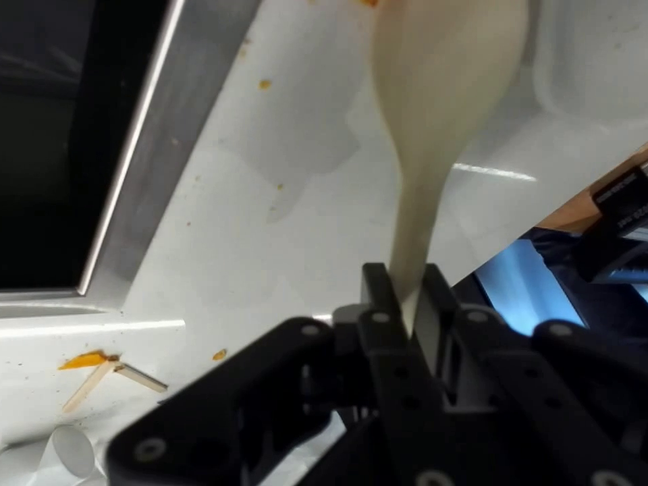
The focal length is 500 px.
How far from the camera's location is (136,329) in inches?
9.01

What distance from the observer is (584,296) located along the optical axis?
1586 millimetres

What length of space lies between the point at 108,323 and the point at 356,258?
116mm

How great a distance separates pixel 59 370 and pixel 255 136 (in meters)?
0.175

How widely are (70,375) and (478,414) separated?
225 mm

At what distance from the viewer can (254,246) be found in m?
0.199

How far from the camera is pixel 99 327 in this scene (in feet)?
0.711

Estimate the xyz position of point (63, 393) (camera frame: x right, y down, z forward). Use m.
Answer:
(-0.144, 0.083, 0.269)

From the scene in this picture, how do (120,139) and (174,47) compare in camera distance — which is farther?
(120,139)

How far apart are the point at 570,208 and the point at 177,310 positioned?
30.7 centimetres

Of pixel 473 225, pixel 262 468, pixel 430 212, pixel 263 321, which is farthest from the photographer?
pixel 263 321

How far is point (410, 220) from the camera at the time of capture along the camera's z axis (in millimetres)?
151

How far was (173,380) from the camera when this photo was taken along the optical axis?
0.996ft

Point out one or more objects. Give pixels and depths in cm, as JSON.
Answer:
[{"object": "counter", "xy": [277, 256], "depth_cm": 21.2}, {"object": "orange chip", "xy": [85, 361], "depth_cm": 24.0}, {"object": "white spoon", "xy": [445, 75], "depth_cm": 13.2}]

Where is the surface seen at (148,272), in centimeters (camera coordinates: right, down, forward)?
(-6.8, 1.1, 19.1)

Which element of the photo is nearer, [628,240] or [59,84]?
[59,84]

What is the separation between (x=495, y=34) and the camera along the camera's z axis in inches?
5.04

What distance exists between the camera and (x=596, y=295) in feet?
5.119
